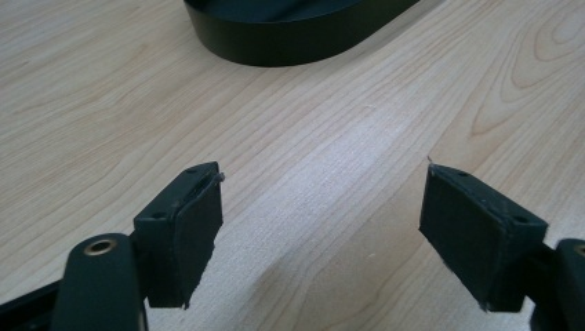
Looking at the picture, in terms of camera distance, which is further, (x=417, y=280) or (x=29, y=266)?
(x=29, y=266)

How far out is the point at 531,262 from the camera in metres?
0.07

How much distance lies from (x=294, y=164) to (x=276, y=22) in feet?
0.28

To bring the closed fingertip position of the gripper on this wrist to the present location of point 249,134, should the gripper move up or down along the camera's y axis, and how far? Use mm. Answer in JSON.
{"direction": "up", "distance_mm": 25}

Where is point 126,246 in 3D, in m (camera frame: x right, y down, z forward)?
(-0.036, 0.017, 0.064)

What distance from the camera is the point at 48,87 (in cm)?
21.2

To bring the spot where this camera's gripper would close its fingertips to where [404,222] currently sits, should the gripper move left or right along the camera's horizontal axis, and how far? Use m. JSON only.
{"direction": "right", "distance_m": 0.039}

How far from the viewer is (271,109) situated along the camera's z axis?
176 mm

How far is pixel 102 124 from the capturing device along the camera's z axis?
0.604 feet

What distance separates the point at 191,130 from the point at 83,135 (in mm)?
68

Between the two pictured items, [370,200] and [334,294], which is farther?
[370,200]

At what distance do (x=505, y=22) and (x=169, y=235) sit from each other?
242 mm

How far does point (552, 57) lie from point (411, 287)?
16.6cm

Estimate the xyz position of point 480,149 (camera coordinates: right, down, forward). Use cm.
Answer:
(9.2, -0.8, 14.6)

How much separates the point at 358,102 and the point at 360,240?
8.2 centimetres

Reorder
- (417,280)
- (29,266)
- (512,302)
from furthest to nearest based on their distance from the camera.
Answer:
(29,266), (417,280), (512,302)

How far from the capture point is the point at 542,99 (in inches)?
6.24

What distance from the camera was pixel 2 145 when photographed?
0.600ft

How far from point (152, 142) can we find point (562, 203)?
20.2 cm

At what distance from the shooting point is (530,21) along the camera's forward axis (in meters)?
0.20

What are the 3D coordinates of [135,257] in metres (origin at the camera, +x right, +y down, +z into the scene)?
(-0.034, 0.020, 0.064)

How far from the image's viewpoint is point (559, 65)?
0.562 ft

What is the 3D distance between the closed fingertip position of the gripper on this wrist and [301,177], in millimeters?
35

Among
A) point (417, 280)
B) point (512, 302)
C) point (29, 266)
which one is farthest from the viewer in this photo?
point (29, 266)

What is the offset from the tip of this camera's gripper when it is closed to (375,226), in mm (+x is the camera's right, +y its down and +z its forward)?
(27, 19, 16)

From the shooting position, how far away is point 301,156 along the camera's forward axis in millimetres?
155

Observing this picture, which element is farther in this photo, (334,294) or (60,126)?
(60,126)
